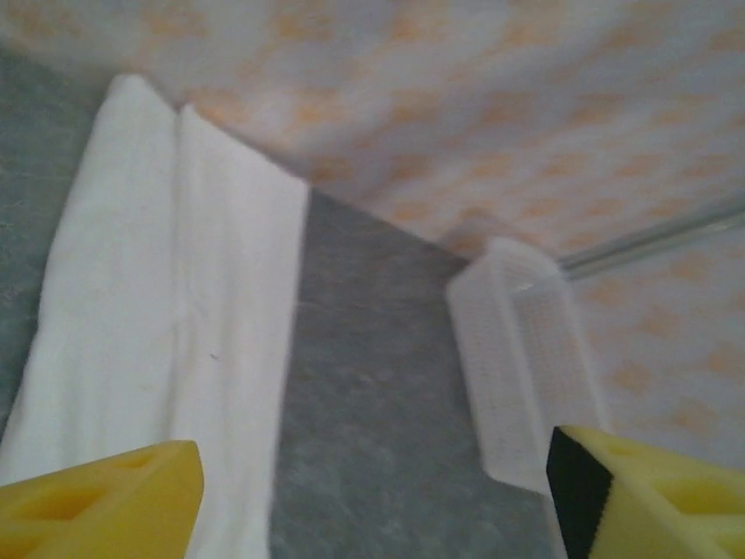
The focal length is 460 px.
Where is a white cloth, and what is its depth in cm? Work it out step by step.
Pixel: (161, 344)
Endpoints: (43, 285), (288, 349)
Size in pixels = sqrt((288 - 43)^2 + (349 - 285)^2) = 253 px
Physical size ≈ 20.3 cm
Depth = focal length * physical size / size in pixels = 460 * 20.3 / 253 = 36.9 cm
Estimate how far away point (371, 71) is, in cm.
40.3
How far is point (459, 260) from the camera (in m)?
0.74
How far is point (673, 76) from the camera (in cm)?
43.1
